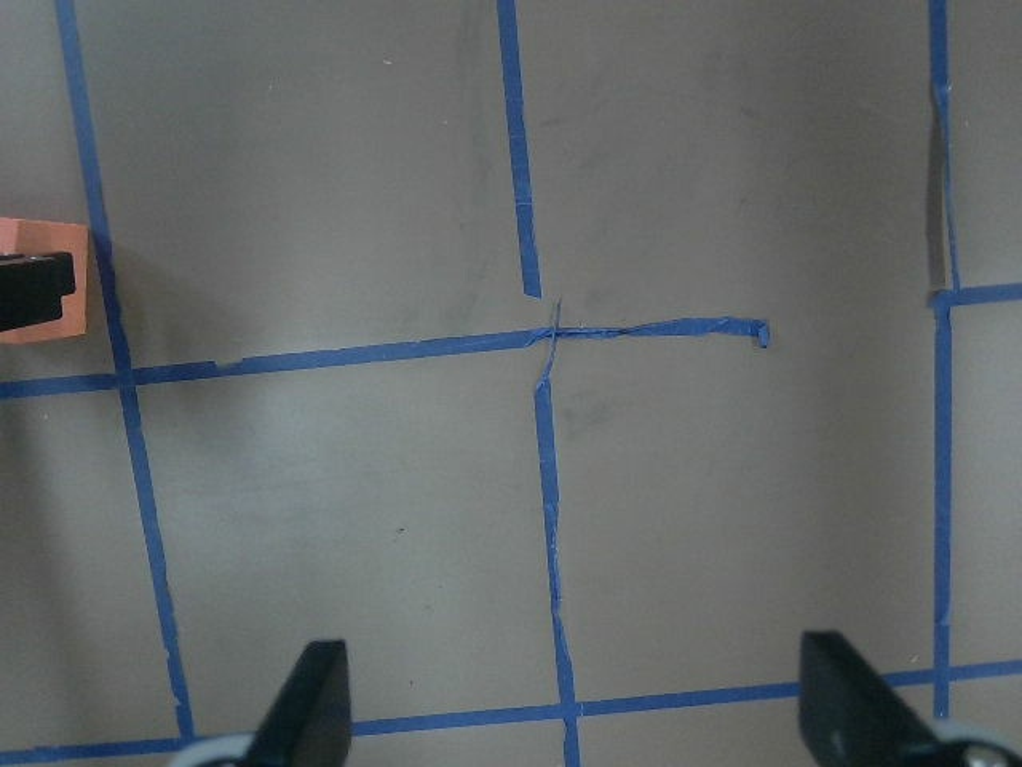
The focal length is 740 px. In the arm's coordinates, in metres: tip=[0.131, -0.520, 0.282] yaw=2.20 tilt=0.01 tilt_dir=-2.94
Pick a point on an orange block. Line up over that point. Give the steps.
Orange block: pixel (34, 238)
Where the gripper would land: (536, 439)
Error right in the picture ≈ -0.255 m
Error up in the picture ≈ 0.119 m
Picture right, in the arm's axes = (cos(yaw), sin(yaw)) = (cos(2.20), sin(2.20)) = (-0.589, 0.808)
Picture up, in the arm's axes = (-sin(yaw), cos(yaw)) = (-0.808, -0.589)
Move = error right × picture right + error up × picture up = -0.255 × (-0.589, 0.808) + 0.119 × (-0.808, -0.589) = (0.054, -0.276) m
Goal = tip + move = (0.131, -0.520) + (0.054, -0.276) = (0.185, -0.796) m
Length of the move = √(0.054² + (-0.276)²) = 0.281 m
Lined up already (within 0.02 m)? 0.281 ≥ 0.02, so no
